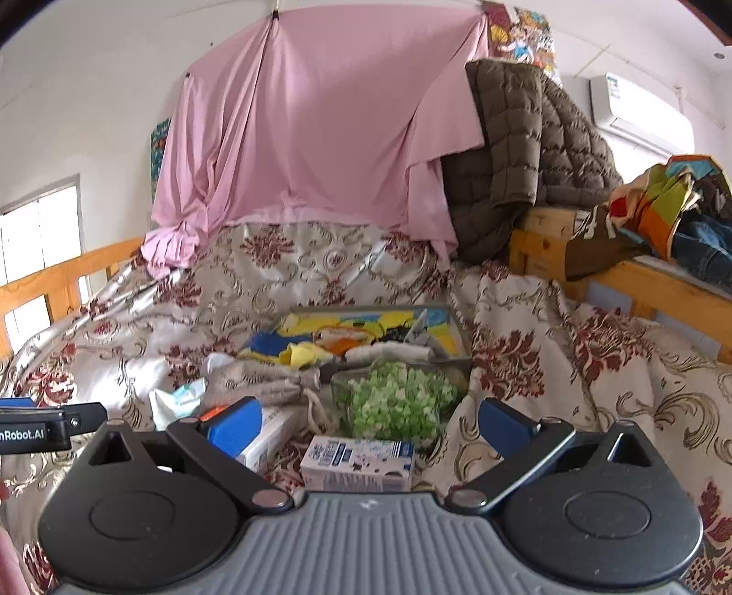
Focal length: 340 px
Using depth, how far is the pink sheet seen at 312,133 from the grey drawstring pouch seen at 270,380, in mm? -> Around 1019 mm, point to point.
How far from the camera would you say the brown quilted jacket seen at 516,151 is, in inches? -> 27.8 in or so.
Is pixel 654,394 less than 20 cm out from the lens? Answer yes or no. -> No
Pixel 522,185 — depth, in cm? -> It's about 69.8 cm away.
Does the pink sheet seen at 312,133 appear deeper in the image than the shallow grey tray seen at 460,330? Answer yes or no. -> Yes
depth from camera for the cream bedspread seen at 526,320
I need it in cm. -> Around 54.0 cm.
